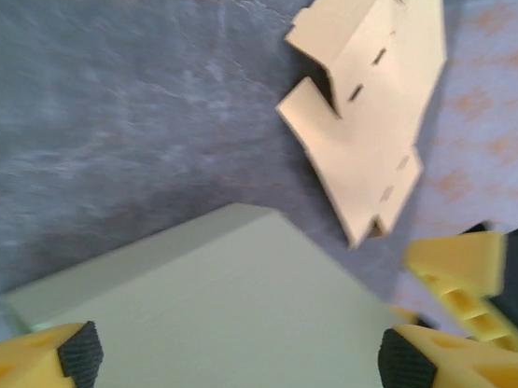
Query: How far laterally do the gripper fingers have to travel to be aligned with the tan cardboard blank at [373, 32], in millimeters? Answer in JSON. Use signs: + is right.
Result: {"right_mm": 106}
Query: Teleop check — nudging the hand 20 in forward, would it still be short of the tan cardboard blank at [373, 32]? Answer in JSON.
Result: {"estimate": false}
